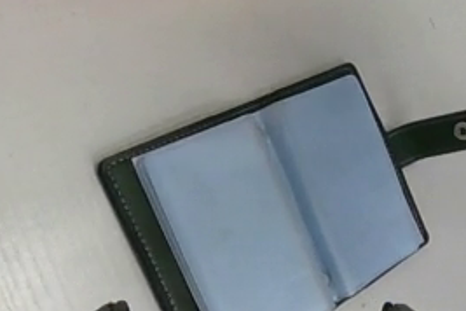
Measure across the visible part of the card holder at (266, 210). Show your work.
Physical size ≈ 9.8 cm
Edges: (266, 96), (359, 290)
Size in pixels = √((359 − 266)² + (290 − 96)²) = 215 px
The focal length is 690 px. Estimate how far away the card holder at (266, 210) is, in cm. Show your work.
Distance from the camera = focal length × physical size / size in pixels = 690 × 9.8 / 215 = 31.5 cm
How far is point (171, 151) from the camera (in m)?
0.271
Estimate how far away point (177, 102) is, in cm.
28.5
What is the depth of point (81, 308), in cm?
24.6
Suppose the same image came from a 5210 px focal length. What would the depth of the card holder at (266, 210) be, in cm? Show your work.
Distance from the camera = focal length × physical size / size in pixels = 5210 × 9.8 / 215 = 237.5 cm
